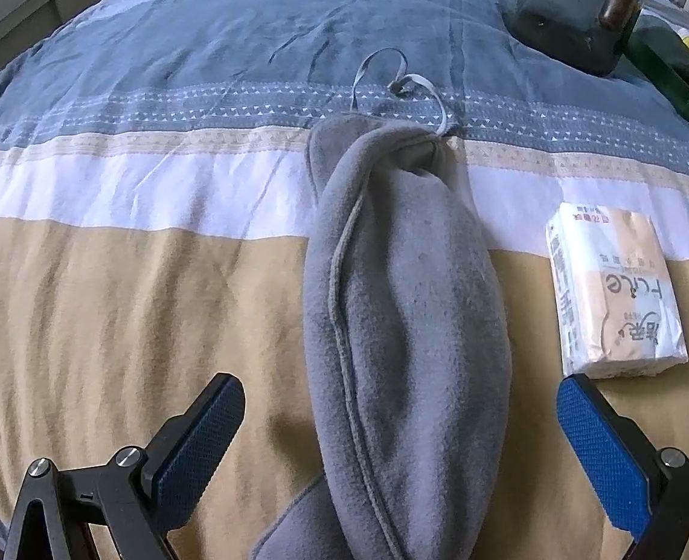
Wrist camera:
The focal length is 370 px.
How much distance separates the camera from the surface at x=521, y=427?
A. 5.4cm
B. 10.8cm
B.
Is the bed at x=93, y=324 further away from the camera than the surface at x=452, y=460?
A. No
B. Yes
B.
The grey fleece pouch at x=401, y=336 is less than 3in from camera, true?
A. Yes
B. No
B.
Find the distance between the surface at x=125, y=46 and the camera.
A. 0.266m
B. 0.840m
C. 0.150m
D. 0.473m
A.
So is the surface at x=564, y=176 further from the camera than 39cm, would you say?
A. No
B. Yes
A.
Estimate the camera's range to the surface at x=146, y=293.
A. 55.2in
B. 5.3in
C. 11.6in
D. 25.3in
B.
